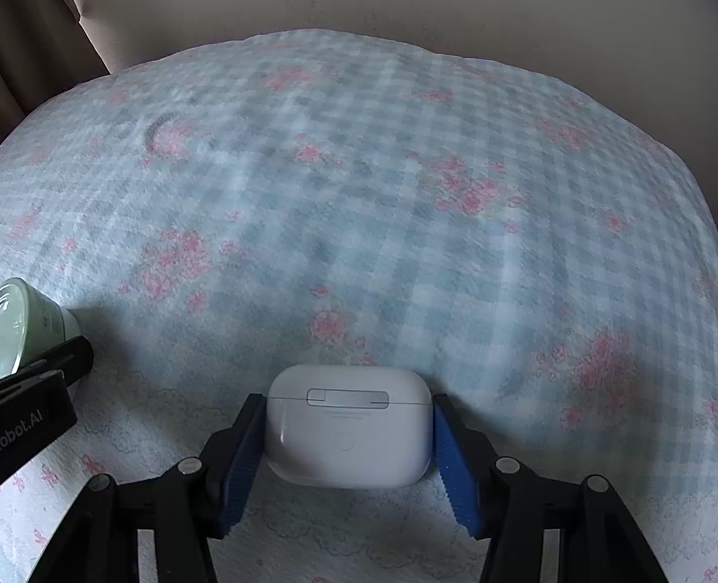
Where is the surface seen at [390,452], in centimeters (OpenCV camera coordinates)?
(1.0, 5.1, 9.6)

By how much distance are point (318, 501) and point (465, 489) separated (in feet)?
0.19

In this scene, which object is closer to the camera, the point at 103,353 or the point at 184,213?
the point at 103,353

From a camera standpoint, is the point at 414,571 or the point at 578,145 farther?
the point at 578,145

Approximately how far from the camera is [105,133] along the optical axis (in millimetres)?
193

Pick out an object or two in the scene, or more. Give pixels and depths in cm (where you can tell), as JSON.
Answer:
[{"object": "green jar", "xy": [18, 328]}, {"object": "small white earbud case", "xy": [348, 426], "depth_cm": 9.8}]

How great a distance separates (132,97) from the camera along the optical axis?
0.715 ft

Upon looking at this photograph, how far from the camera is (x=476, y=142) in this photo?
0.17 metres

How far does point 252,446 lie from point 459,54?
0.35m

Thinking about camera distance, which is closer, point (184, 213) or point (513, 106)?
point (184, 213)

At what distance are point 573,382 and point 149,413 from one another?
181 millimetres

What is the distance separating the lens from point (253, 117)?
7.27 inches

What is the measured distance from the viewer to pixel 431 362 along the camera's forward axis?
0.12m

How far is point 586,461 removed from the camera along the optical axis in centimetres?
9.7

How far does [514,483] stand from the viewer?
0.06 metres

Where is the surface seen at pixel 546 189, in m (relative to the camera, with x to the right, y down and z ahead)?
(0.107, -0.060, 0.159)

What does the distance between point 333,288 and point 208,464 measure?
8.5cm

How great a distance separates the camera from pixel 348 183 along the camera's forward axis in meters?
0.16
